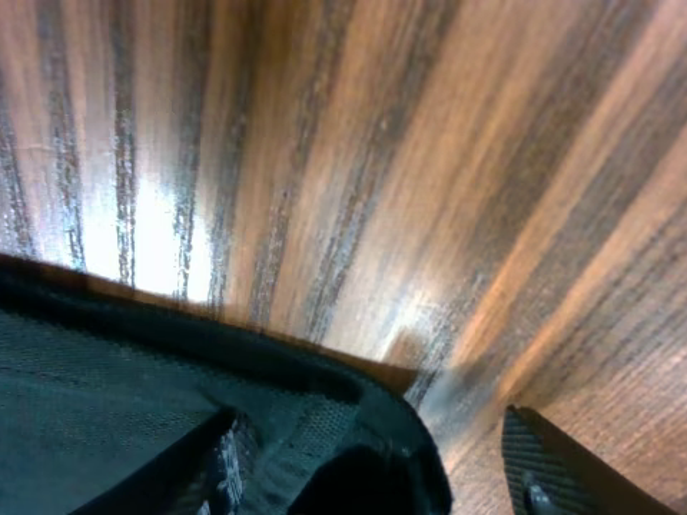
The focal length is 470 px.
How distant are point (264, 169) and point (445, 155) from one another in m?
0.02

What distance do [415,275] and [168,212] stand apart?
1.48 inches

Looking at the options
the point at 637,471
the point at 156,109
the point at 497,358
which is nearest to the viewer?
the point at 156,109

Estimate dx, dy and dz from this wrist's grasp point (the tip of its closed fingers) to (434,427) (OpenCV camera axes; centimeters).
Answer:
(1.3, 0.2, 0.5)

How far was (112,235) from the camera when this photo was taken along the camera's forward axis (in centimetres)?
7.0

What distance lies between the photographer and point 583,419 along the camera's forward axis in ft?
0.32

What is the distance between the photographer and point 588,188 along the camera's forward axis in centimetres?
6.3

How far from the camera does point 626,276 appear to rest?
0.238 feet

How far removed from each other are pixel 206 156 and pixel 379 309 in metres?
0.04

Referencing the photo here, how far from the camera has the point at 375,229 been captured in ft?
0.22

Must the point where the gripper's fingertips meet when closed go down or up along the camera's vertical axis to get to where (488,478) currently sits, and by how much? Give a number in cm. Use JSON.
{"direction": "down", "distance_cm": 2.1}

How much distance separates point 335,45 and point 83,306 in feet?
0.19

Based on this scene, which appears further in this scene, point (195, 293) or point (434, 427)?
point (434, 427)

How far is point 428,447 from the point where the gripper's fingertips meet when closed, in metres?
0.01

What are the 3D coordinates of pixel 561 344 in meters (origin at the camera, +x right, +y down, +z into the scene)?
(0.040, 0.016, 0.083)

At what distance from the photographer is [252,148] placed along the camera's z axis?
61mm

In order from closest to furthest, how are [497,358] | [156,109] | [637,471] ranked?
[156,109] → [497,358] → [637,471]

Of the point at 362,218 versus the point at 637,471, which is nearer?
the point at 362,218

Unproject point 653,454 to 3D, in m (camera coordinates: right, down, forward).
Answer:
(0.075, 0.048, 0.107)

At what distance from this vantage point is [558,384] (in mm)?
90

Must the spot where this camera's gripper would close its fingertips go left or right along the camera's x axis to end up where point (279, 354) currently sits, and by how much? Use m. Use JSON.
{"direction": "left", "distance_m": 0.018}

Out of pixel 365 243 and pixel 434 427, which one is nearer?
pixel 365 243

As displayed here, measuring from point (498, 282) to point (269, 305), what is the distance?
1.48 inches

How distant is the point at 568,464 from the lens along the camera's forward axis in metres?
0.07

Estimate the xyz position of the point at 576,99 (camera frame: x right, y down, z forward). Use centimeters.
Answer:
(2.9, -2.0, 5.5)

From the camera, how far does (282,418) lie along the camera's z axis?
94 mm

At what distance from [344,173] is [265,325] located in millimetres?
32
